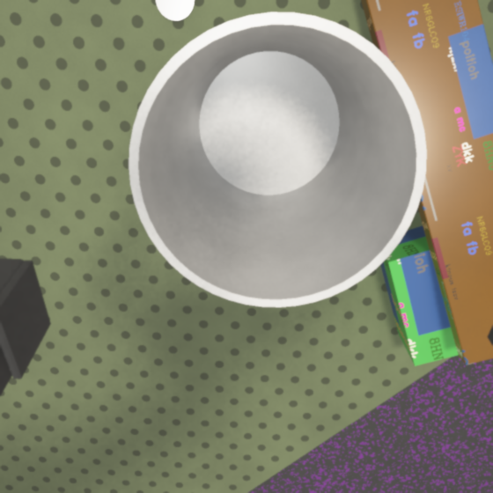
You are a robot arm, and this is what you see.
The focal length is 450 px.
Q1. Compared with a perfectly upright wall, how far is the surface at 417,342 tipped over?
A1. about 90 deg

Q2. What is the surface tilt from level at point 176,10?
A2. about 0 deg

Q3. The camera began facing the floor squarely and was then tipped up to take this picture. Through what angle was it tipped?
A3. about 22 deg

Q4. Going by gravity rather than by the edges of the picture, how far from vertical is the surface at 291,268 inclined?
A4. about 1 deg

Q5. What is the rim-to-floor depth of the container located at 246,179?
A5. about 5.4 inches

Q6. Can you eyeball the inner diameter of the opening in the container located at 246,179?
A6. about 3.7 inches

